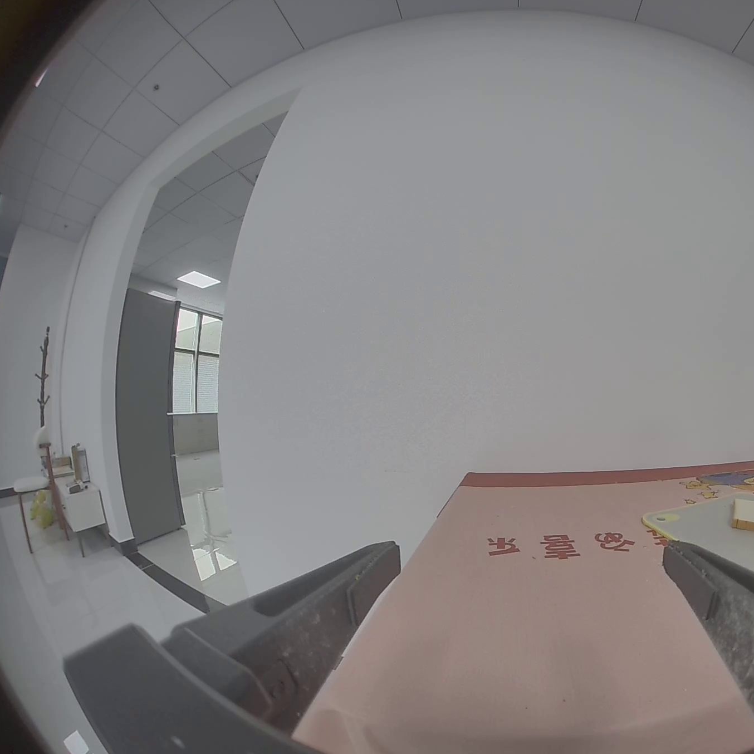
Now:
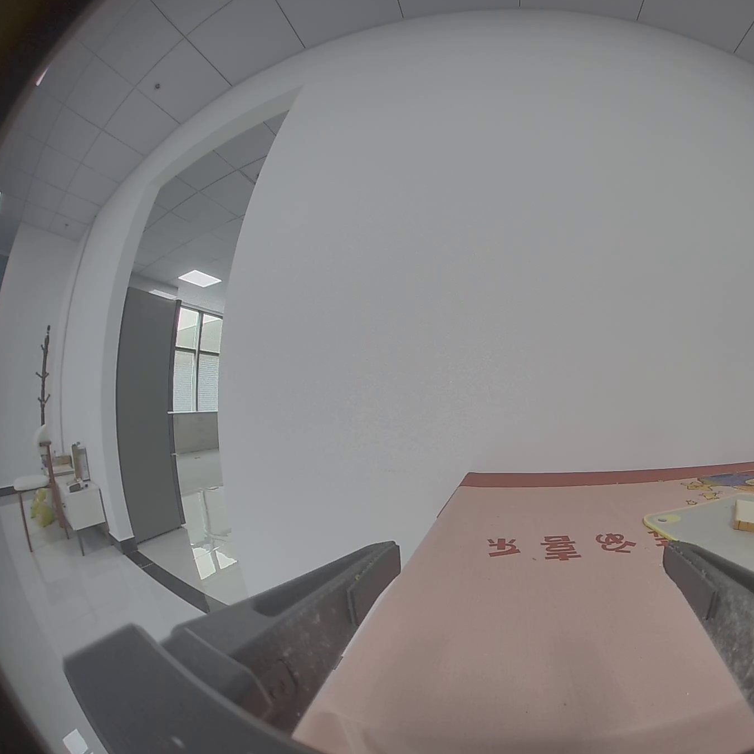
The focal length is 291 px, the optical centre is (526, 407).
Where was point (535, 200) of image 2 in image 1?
[534, 201]
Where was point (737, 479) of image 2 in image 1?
[735, 478]
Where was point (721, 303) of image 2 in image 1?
[720, 303]
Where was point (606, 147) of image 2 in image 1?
[604, 148]
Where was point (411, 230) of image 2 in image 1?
[410, 231]
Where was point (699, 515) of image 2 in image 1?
[698, 514]
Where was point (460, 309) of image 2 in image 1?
[460, 310]
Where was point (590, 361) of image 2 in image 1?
[588, 361]
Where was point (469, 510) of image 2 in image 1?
[468, 510]
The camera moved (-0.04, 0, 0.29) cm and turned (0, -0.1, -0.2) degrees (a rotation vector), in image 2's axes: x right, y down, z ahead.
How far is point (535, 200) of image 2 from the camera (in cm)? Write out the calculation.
In image 1: (534, 201)
Lens distortion: too large to triangulate
Estimated depth ~ 65.8 cm
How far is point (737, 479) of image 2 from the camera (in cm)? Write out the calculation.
In image 1: (735, 478)
Lens distortion: too large to triangulate
Estimated depth ~ 56.5 cm
